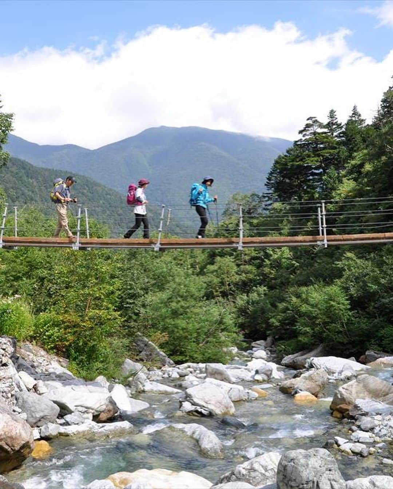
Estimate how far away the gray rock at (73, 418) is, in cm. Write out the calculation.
Edges: (65, 422), (83, 416)
Real size ≈ 33.9 cm
Size in the image = √((83 − 65)² + (422 − 416)²) = 19 px
Focal length ≈ 540 px
Distance from the camera = focal length × real size ÷ size in the image = 540 × 33.9 ÷ 19 = 963.5 cm
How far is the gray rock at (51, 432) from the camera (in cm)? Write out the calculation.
Edges: (39, 431), (59, 431)
Real size ≈ 33.5 cm
Size in the image = 59 − 39 = 20 px
Distance from the camera = focal length × real size ÷ size in the image = 540 × 33.5 ÷ 20 = 904.5 cm
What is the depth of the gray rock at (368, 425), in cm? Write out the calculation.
Edges: (359, 424), (376, 424)
Real size ≈ 29.9 cm
Size in the image = 376 − 359 = 17 px
Distance from the camera = focal length × real size ÷ size in the image = 540 × 29.9 ÷ 17 = 949.8 cm
